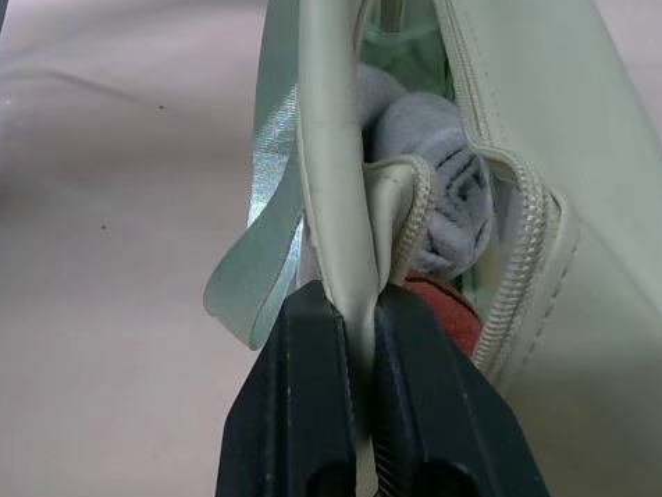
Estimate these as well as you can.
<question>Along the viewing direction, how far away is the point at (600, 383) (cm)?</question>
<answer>9.5 centimetres.</answer>
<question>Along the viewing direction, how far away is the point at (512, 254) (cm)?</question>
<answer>9.4 centimetres.</answer>
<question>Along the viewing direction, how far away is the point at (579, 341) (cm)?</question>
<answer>9.3 centimetres.</answer>
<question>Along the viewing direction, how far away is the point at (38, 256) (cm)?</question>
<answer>27.0 centimetres.</answer>
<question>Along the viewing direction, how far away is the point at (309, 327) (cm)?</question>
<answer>7.4 centimetres.</answer>
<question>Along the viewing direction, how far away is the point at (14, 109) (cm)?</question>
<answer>33.4 centimetres.</answer>
